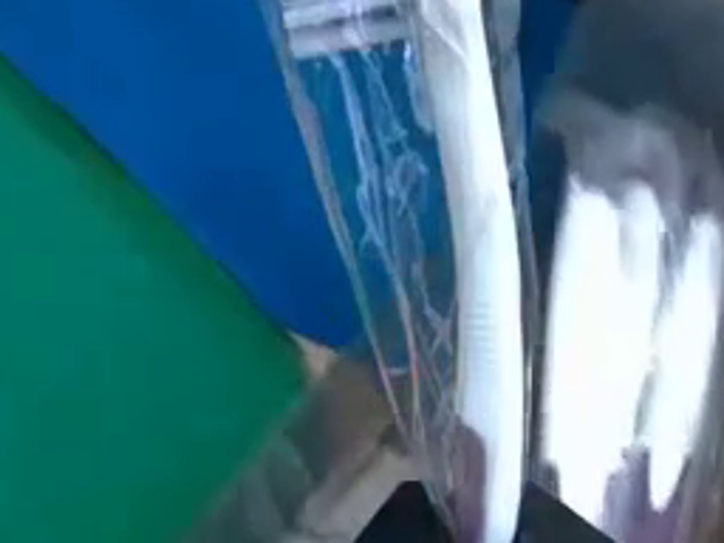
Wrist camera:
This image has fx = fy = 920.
Say the depth of the spot at pixel (4, 465). Measure in cm.
23.4
How far does the camera sit from the spot at pixel (83, 453)? Measure in cm.
22.9
How much distance separates the camera from the spot at pixel (69, 417)? Measure in cm.
23.2
Estimate how far the spot at pixel (366, 419) lies from the spot at pixel (69, 417) in the physical scene. Measure in cm.
7.7
How far is the spot at pixel (366, 419) from where the picture was taken? Measure in cm.
21.6
